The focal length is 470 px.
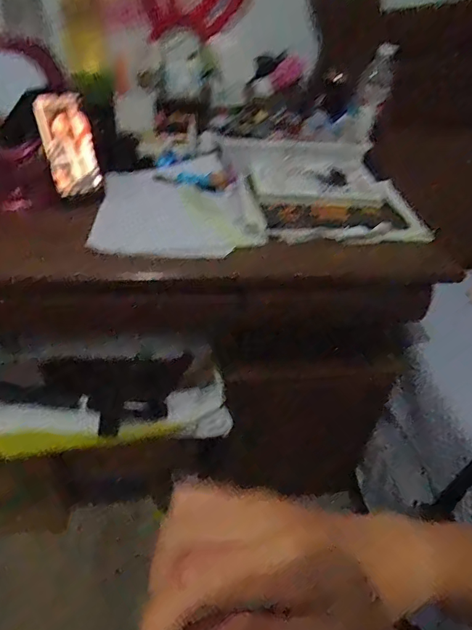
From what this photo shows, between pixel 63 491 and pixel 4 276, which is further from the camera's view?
pixel 63 491

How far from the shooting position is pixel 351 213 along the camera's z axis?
0.761 metres

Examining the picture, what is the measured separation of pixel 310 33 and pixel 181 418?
2.659ft

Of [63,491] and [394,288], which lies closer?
[394,288]

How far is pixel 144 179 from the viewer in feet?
2.806

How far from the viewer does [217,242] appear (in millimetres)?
739

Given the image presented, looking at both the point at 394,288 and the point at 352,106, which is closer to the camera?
the point at 394,288

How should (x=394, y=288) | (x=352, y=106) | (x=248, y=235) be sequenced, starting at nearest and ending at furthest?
1. (x=248, y=235)
2. (x=394, y=288)
3. (x=352, y=106)

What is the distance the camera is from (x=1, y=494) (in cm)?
95.2

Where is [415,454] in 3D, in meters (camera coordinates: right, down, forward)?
(0.322, 0.250, 0.840)

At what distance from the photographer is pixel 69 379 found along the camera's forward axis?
0.830m

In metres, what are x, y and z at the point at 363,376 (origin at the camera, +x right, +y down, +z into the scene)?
(0.245, 0.118, 0.900)

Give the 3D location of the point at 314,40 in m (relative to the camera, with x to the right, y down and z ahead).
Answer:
(0.163, -0.567, 0.967)

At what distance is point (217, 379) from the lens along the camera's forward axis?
811 millimetres

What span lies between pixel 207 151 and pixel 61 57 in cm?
31.3

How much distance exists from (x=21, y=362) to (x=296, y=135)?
2.088ft

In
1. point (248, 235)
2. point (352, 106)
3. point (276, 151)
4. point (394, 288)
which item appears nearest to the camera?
point (248, 235)

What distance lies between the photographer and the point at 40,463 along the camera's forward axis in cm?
99.4

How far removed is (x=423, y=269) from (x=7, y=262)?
0.678 meters

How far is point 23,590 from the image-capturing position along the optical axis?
0.941 meters

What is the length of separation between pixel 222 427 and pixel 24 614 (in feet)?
1.907

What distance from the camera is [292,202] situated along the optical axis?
74.5 centimetres

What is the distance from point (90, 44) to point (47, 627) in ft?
3.735
